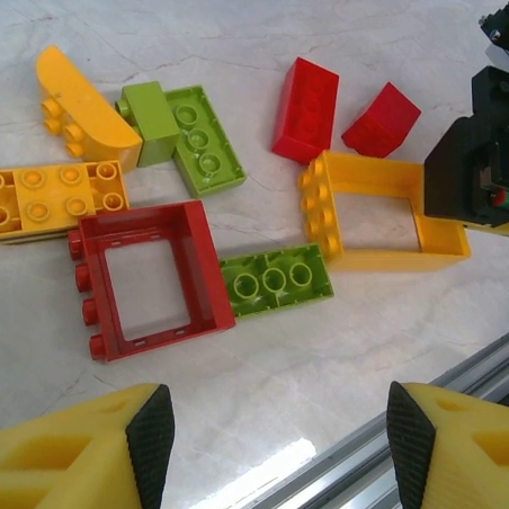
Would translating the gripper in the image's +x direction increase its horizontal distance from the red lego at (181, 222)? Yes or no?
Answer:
Yes
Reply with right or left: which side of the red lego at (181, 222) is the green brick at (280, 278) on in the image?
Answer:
Right
